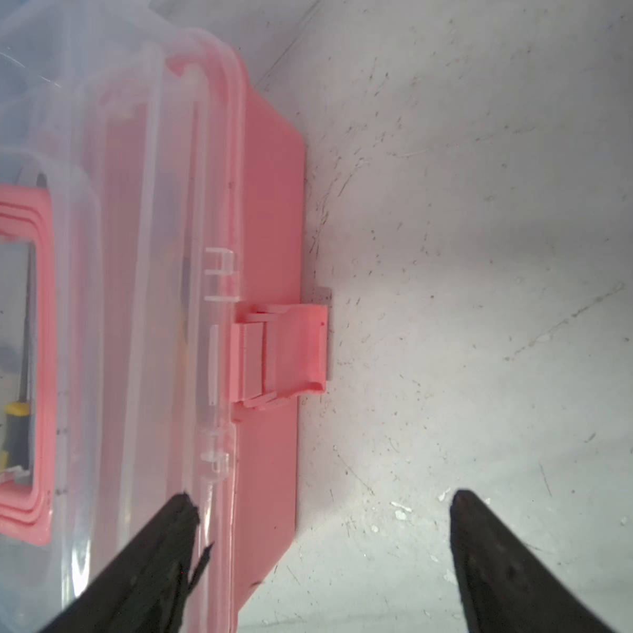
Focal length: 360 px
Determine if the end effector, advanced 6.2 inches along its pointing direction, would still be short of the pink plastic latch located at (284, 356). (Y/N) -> N
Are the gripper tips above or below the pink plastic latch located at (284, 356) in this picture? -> below
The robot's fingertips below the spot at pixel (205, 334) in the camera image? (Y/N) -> Y
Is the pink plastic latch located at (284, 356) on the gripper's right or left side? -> left
